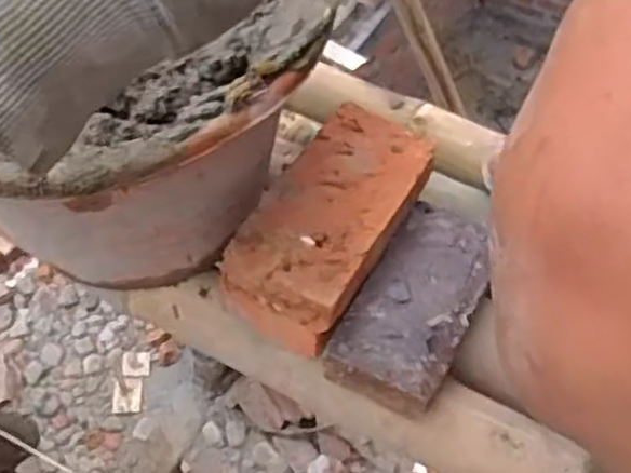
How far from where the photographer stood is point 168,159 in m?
0.412

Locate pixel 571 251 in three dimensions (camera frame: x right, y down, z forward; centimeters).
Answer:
(5.0, 0.3, 15.8)

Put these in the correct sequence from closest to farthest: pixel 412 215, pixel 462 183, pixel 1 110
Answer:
1. pixel 1 110
2. pixel 412 215
3. pixel 462 183

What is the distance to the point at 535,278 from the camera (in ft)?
0.549

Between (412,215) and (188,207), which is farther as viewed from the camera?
(412,215)

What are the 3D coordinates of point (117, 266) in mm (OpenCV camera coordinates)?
(-134, 20, 547)

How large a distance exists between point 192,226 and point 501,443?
249 mm

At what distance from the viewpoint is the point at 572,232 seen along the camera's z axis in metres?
0.157

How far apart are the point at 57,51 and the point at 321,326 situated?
31.0 cm

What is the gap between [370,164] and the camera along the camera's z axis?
555 mm

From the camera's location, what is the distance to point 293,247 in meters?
0.509

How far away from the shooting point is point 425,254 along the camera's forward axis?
57.4 centimetres

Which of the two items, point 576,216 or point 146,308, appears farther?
point 146,308

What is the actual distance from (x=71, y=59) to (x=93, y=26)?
0.039ft

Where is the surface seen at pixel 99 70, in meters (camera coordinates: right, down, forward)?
(-0.068, -0.052, 0.253)

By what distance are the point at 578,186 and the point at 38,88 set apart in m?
0.159

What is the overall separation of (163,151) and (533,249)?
277mm

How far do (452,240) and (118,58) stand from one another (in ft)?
1.206

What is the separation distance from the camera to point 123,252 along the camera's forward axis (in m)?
0.530

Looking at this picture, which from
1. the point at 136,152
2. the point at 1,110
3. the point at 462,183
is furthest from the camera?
the point at 462,183

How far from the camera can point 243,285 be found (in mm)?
519

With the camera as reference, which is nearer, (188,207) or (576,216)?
(576,216)

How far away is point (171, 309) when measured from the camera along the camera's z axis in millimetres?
594
